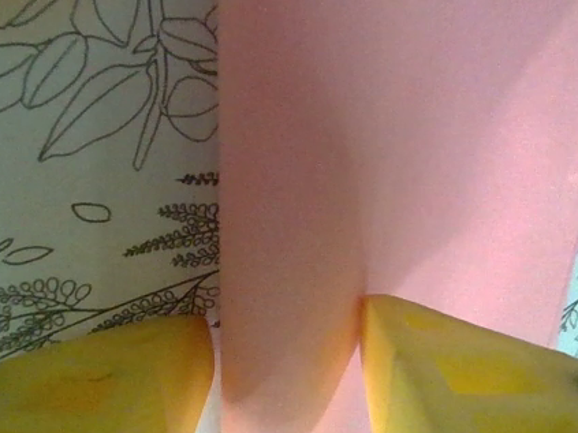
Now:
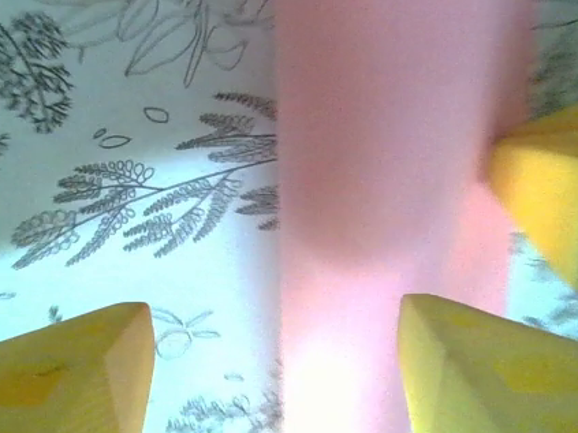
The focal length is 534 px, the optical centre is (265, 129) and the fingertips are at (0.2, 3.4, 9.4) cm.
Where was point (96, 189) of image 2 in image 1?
[3, 320]
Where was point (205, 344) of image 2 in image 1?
out of view
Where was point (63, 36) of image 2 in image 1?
out of view
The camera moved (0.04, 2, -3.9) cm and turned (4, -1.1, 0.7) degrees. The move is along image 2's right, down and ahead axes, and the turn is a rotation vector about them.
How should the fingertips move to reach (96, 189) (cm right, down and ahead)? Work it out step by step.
Match in image 1: (3, 320)
Lens distortion: small
Without the rotation = (3, 320) rotated by (-4, 1.1, -0.7) degrees = (11, 364)
Parallax in y = 364 - 189 = 175 px
Pixels from centre = 364 - 129 = 235 px
Depth = (focal length * move down - pixels from centre * move ahead) / parallax = (534 * 2 - 235 * (-3.9)) / 175 = (1068 - (-916.5)) / 175 = 1984.5 / 175 = 11.3 cm
Right of the camera = (x - centre x) * depth / focal length = (96 - 265) * 11.3 / 534 = -3.6 cm
Down from the camera = (y - centre y) * depth / focal length = (189 - 129) * 11.3 / 534 = 1.3 cm
Offset = (right, down, depth) - fingertips = (-3.6, 1.3, 11.3) - (0.2, 3.4, 9.4) = (-3.8, -2.1, 1.9) cm
If I closed now, would that point be between the fingertips? no
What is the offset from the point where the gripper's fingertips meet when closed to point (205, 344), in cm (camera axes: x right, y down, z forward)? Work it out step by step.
Match in image 1: out of view, so can't triangulate
Depth ~ 13.4 cm
Right of the camera = (x - centre x) * depth / focal length = (205 - 265) * 13.4 / 534 = -1.5 cm
Down from the camera = (y - centre y) * depth / focal length = (344 - 129) * 13.4 / 534 = 5.4 cm
Offset = (right, down, depth) - fingertips = (-1.5, 5.4, 13.4) - (0.2, 3.4, 9.4) = (-1.7, 2.0, 4.0) cm
If I closed now, would that point be between the fingertips? no
